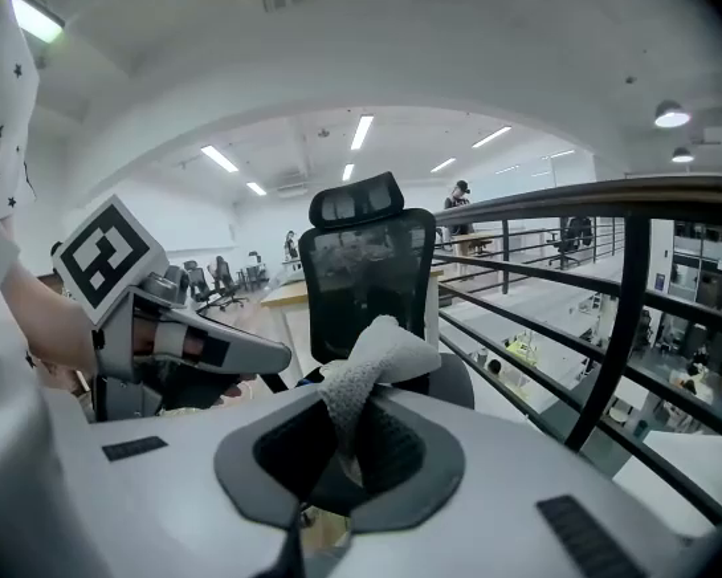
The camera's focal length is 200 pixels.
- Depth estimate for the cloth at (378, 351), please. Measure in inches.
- 4.0 in.
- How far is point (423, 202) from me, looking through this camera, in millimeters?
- 5381 mm.
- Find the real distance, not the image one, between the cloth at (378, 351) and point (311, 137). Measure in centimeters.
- 464.2 cm.
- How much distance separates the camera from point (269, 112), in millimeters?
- 1219 mm.
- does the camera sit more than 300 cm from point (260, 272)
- Yes.
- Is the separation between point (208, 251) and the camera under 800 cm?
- Yes.
